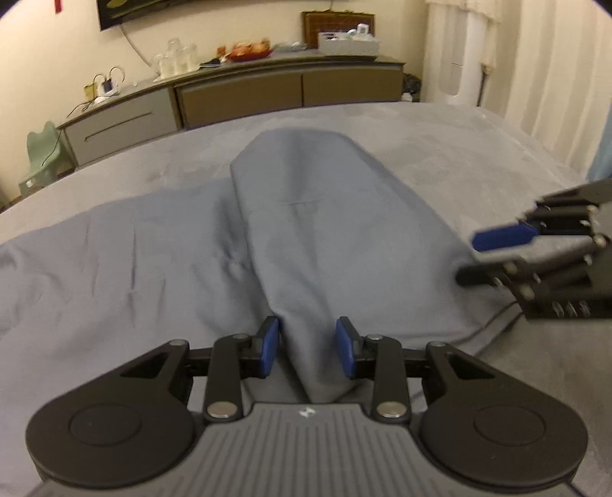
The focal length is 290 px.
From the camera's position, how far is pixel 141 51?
3.382 ft

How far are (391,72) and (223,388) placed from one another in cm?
157.3

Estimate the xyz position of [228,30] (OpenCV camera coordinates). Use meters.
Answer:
(-0.426, -1.229, 1.121)

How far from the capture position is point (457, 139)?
41.1 cm

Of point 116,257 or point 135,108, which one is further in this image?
point 135,108

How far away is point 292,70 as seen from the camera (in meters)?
1.110

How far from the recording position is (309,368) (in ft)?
0.446

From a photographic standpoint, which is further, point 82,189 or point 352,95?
point 352,95

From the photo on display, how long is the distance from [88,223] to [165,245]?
0.137 m

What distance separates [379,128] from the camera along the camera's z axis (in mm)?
420

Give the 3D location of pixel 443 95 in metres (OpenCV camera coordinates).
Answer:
(0.833, -0.992, 1.381)

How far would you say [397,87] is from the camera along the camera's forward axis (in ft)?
4.172

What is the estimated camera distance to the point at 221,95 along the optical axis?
109.6 cm

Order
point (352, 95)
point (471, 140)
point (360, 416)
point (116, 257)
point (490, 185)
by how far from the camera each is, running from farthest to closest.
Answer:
1. point (352, 95)
2. point (471, 140)
3. point (490, 185)
4. point (116, 257)
5. point (360, 416)

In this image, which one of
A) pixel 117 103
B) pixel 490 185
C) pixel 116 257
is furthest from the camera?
pixel 117 103

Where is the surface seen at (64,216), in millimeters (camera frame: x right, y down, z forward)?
(-337, -56, 284)

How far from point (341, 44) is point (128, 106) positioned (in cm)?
103.9

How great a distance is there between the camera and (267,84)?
111.7cm

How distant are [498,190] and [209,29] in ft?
5.180

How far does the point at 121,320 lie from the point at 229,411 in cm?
17.9

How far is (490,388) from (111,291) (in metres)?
0.262

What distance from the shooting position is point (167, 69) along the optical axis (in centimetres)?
101.4
